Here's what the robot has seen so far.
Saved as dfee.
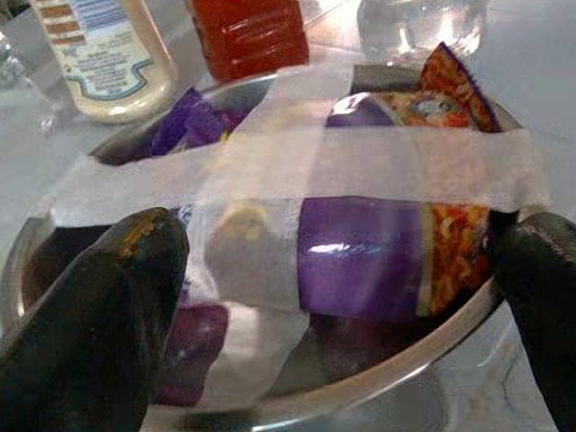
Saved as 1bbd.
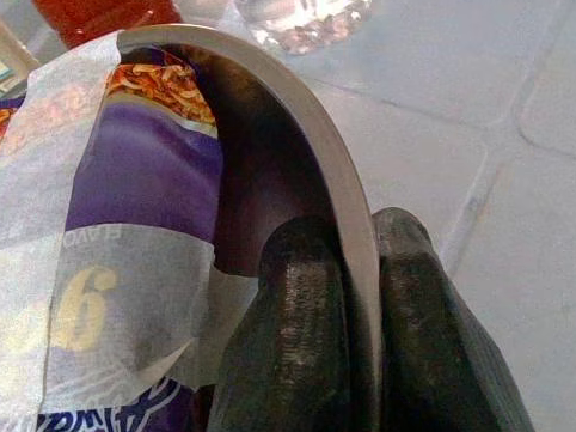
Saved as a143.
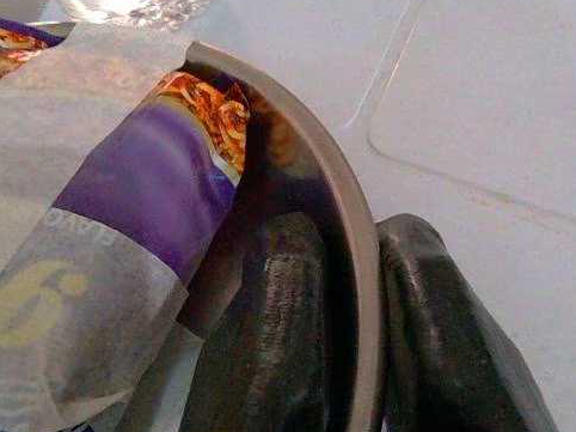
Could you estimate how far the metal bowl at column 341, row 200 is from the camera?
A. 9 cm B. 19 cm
A
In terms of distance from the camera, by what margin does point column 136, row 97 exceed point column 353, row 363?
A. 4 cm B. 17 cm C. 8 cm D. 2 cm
A
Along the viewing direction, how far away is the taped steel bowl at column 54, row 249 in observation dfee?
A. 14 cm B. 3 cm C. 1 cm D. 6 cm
A
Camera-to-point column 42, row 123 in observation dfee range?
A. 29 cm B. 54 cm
A
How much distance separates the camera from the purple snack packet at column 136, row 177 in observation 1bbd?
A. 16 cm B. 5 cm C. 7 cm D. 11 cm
D
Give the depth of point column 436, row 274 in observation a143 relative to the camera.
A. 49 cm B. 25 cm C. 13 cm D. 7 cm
D
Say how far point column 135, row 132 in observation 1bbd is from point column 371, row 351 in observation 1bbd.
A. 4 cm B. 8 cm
B
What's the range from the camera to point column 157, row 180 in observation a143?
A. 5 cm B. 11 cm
B
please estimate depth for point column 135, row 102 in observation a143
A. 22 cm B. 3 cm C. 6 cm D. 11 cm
D
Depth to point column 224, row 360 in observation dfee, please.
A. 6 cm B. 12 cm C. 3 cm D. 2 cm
B
